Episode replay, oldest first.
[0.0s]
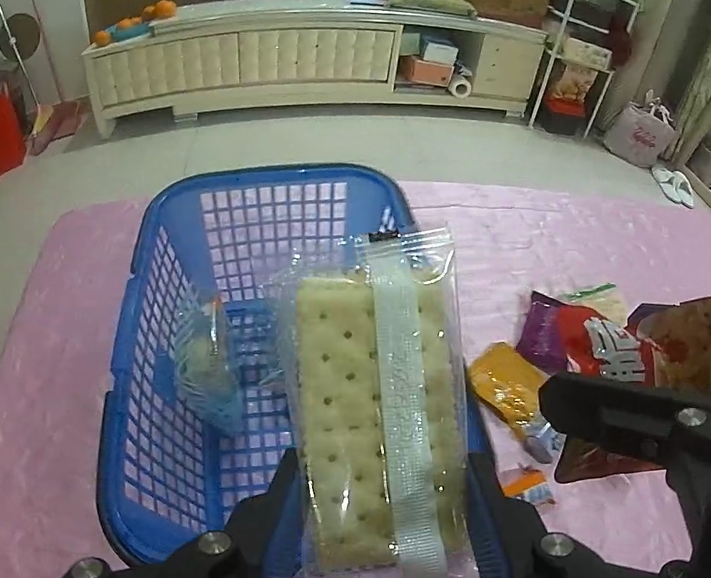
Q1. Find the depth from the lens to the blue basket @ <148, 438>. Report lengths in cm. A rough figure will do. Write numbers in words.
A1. twenty centimetres

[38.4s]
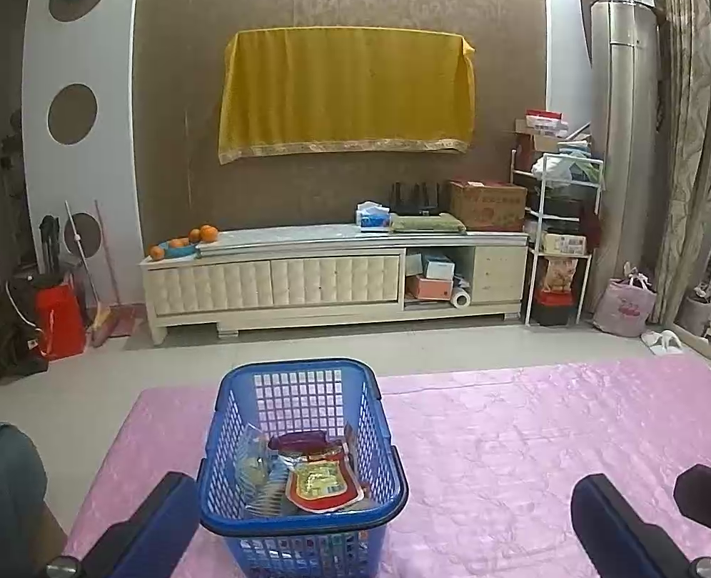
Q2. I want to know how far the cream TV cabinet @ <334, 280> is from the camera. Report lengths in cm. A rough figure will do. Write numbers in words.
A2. one hundred seventy-six centimetres

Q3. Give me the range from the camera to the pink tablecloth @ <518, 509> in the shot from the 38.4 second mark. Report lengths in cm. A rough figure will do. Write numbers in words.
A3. forty-two centimetres

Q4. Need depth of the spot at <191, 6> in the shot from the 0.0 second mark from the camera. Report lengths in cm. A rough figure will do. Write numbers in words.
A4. one hundred twenty-seven centimetres

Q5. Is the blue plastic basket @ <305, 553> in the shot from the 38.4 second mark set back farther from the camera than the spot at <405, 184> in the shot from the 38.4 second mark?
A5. no

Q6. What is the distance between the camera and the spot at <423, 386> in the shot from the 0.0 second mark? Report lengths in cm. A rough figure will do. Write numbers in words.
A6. eleven centimetres

